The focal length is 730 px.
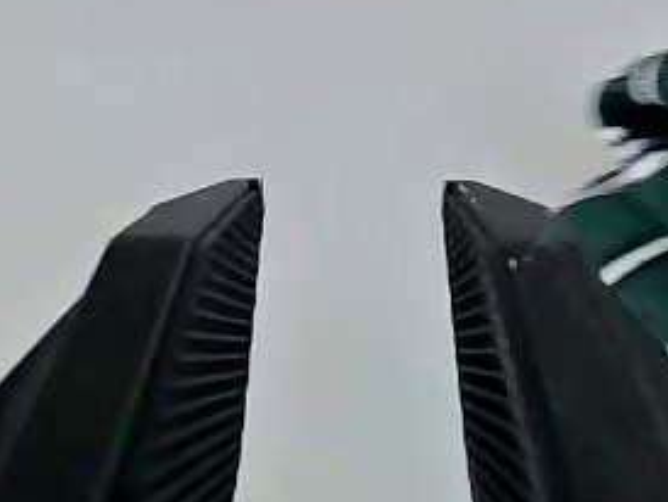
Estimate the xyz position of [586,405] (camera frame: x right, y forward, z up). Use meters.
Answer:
(0.020, 0.059, -0.012)

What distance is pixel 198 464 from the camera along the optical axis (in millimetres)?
68

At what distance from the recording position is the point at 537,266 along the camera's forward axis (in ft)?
0.23

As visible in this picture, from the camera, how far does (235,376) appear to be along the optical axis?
0.258 feet

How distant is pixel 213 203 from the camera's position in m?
0.09

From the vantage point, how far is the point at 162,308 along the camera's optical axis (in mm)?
68

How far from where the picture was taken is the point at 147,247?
2.90 inches

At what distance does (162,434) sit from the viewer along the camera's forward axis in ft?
0.20

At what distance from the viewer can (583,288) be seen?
0.219ft

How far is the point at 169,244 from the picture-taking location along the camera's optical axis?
7.4cm

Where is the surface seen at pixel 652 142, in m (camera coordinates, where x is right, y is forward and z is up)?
(0.061, 0.137, 0.021)
